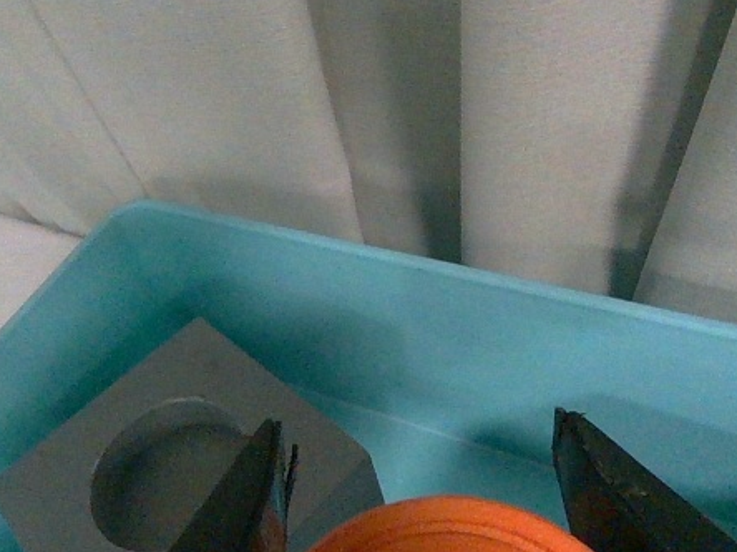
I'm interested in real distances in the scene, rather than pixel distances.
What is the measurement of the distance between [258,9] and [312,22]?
0.83 inches

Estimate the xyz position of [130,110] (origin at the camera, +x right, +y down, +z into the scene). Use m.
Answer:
(-0.098, -0.068, 0.268)

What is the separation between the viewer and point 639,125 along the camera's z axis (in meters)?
0.19

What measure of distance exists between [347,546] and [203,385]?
0.16 m

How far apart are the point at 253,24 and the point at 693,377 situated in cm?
17.9

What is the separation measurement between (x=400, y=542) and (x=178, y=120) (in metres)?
0.23

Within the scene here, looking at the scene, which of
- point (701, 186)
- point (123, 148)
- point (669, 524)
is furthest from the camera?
point (123, 148)

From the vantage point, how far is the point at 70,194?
14.51 inches

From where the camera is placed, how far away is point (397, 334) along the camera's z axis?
259 mm

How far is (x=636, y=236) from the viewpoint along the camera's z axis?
229 mm

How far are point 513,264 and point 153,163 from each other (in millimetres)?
164

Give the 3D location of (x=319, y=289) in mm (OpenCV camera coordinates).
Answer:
(-19, 5, 260)

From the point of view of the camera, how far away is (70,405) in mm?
260

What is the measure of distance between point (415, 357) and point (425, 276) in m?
0.05

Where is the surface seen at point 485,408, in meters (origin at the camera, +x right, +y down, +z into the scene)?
(0.047, 0.054, 0.269)

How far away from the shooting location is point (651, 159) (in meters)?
0.20

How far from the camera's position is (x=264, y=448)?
0.288 feet

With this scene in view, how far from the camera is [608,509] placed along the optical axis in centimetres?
8.0

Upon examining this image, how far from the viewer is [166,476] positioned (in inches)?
8.47

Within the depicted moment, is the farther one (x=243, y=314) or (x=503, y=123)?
(x=243, y=314)

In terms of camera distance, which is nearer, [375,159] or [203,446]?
[203,446]

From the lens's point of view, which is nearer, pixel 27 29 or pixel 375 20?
pixel 375 20

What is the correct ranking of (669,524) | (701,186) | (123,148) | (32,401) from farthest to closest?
(123,148)
(32,401)
(701,186)
(669,524)
